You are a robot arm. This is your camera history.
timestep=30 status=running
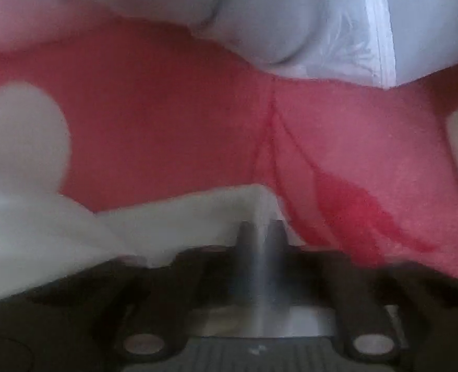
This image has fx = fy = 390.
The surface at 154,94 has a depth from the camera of 0.21m.
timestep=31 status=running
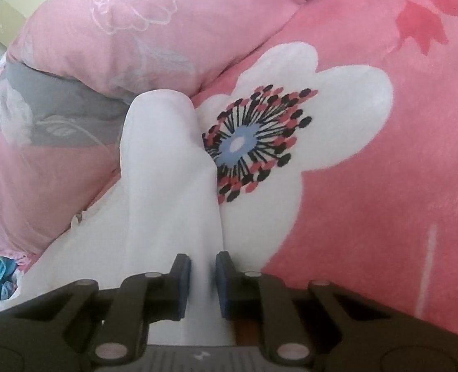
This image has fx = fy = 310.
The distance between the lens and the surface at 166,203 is 0.17m.
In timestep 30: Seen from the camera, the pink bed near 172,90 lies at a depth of 0.22m.
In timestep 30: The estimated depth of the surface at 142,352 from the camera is 0.06m.
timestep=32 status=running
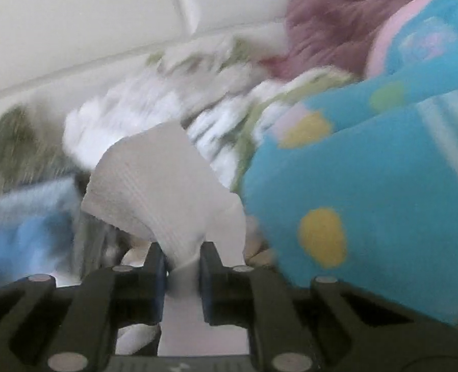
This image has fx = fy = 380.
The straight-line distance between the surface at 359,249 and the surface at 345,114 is 0.19m.
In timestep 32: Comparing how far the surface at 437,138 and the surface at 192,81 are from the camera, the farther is the surface at 192,81.
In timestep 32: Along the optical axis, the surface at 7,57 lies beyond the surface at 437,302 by 0.30m.
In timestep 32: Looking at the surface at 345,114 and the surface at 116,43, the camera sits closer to the surface at 345,114.
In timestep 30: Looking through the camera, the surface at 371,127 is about 0.22m away.
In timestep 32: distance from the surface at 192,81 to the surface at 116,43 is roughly 0.19m
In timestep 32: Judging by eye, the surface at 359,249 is 0.31m from the camera.
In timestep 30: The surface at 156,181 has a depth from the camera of 0.19m.
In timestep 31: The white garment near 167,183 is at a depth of 0.18m.
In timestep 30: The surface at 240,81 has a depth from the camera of 0.22m.
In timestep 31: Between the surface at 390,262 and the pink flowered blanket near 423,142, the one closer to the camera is the surface at 390,262.
